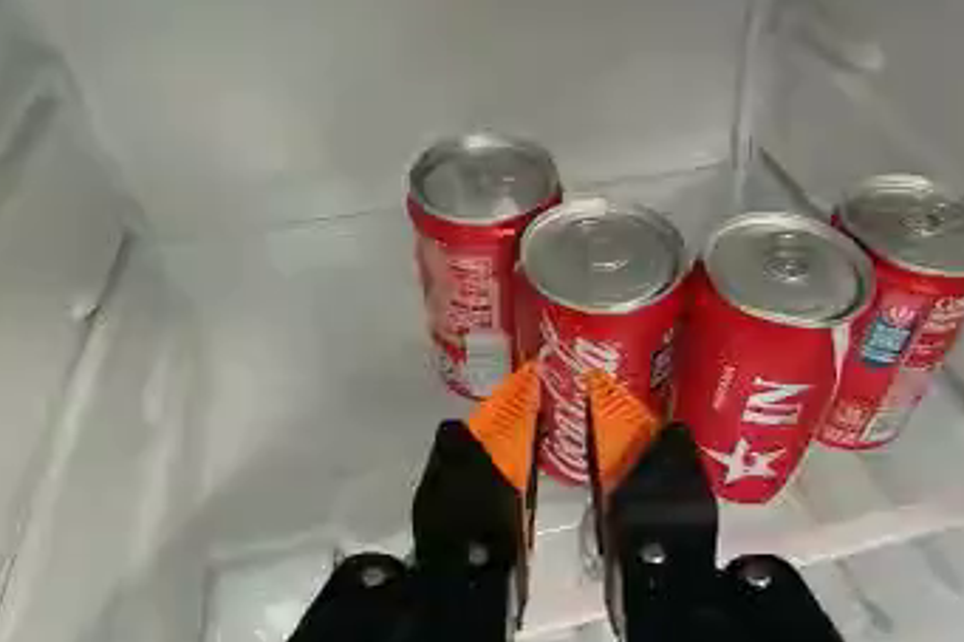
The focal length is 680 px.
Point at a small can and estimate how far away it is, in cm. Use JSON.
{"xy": [937, 244], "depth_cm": 22.5}
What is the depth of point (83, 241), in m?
0.32
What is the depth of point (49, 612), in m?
0.25
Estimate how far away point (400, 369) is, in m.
0.47
